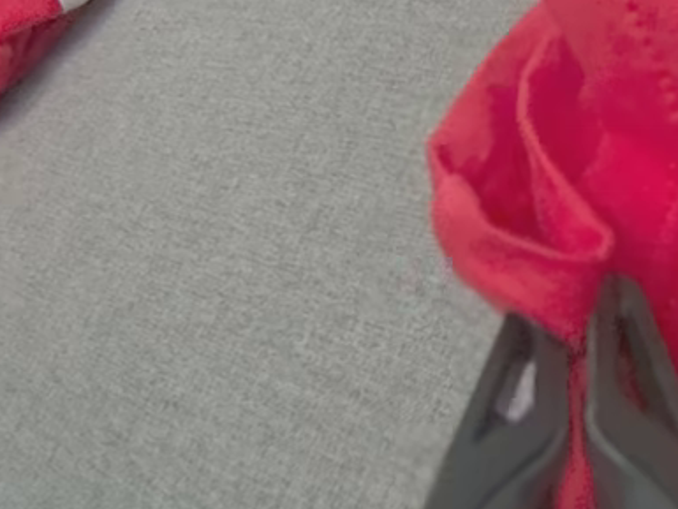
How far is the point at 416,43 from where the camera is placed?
202 mm

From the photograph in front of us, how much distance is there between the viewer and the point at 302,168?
0.690 feet

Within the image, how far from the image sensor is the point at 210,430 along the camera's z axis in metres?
0.20

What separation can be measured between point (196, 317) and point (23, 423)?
6.4cm

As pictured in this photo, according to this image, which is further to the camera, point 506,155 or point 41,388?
point 41,388

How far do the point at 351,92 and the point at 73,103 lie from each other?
133 millimetres

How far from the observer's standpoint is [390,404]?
163 mm

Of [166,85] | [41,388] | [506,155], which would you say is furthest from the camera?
[166,85]

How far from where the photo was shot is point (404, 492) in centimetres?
15.3

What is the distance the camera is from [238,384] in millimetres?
195

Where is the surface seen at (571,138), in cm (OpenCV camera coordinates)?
(2.8, -1.4, 10.5)

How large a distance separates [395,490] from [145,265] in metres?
0.11

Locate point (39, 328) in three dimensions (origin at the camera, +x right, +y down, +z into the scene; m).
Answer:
(-0.078, 0.020, 0.263)

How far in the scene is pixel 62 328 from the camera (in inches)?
10.03

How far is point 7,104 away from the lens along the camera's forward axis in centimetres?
35.0

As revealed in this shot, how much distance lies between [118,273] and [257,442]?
8.0cm

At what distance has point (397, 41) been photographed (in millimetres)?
207

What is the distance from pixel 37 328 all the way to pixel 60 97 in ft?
0.30

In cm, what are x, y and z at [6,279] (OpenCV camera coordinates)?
(-9.5, 0.7, 28.8)

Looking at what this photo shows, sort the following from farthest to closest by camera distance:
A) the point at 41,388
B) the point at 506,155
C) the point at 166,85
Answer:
the point at 166,85
the point at 41,388
the point at 506,155

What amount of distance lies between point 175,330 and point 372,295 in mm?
60

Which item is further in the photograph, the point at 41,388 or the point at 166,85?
the point at 166,85
